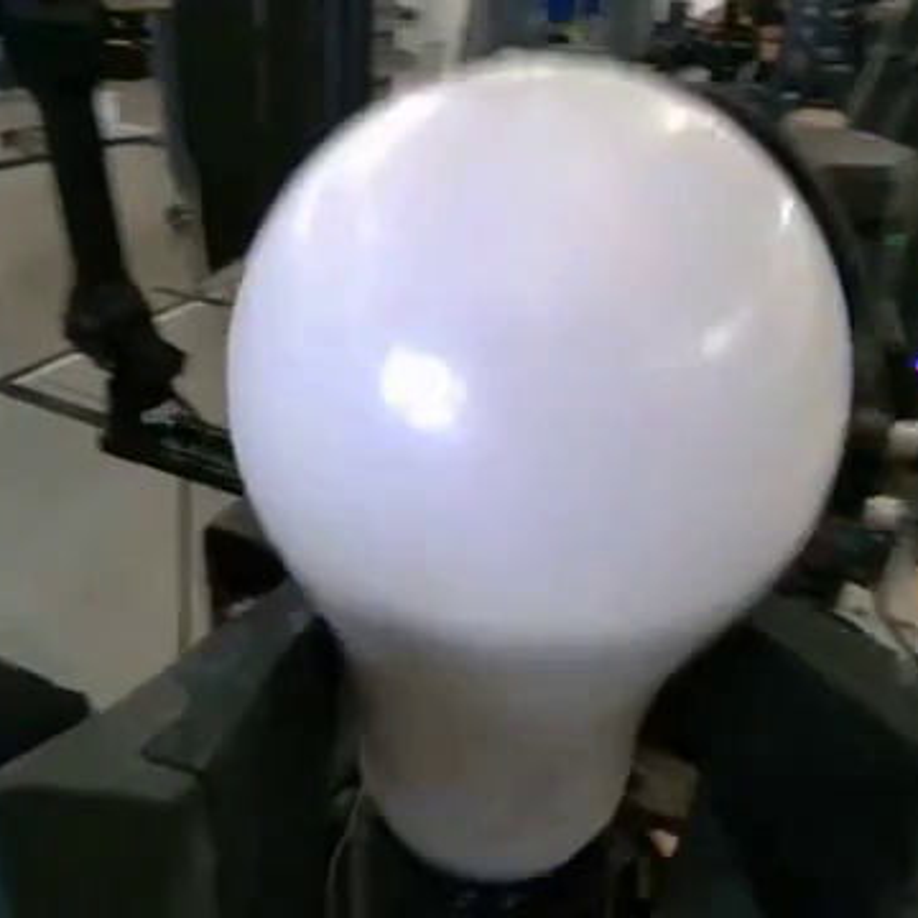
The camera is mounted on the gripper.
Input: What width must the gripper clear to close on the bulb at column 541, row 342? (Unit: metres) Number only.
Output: 0.052
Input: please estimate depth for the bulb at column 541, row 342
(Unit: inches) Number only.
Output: 2.5
